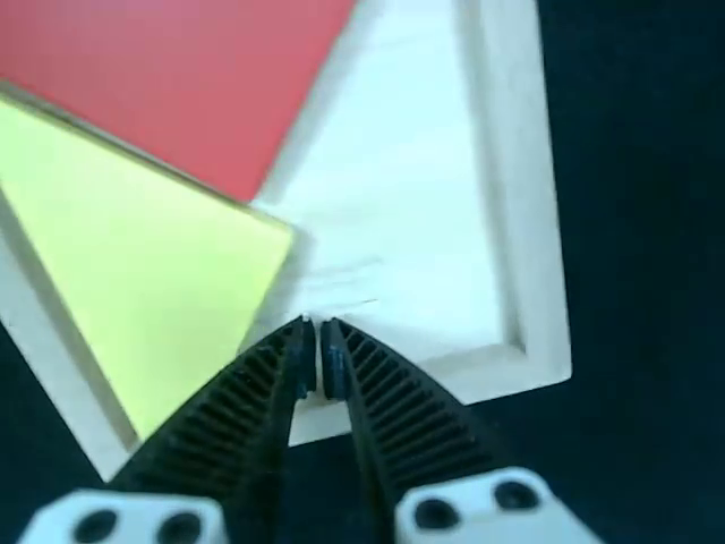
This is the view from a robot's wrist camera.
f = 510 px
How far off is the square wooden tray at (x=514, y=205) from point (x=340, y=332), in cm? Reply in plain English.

The direct distance between point (x=340, y=332) and the square wooden tray at (x=514, y=205) works out to 5.1cm.

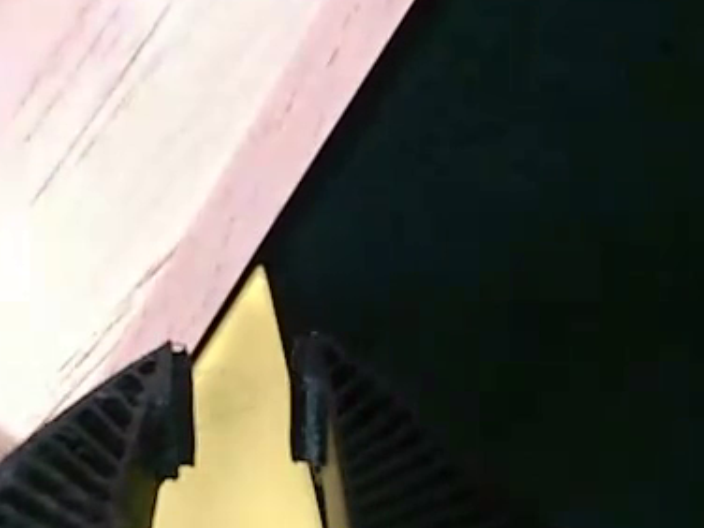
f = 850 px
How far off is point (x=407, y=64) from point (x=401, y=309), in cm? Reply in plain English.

The direct distance between point (x=401, y=309) and point (x=407, y=64) works out to 4.1cm.

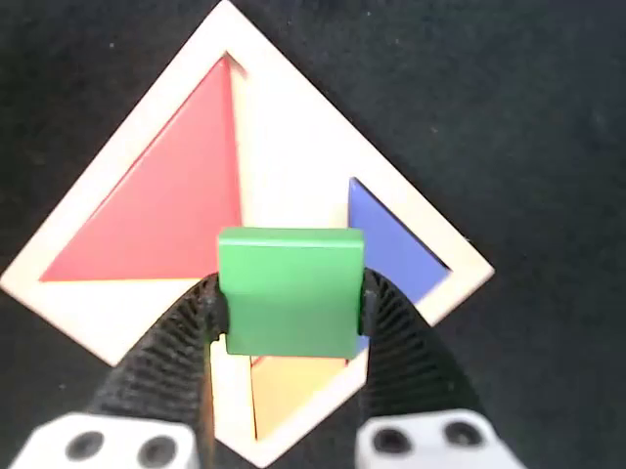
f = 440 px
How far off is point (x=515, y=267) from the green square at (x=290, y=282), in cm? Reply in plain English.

The direct distance between the green square at (x=290, y=282) and point (x=515, y=267) works out to 9.5cm.

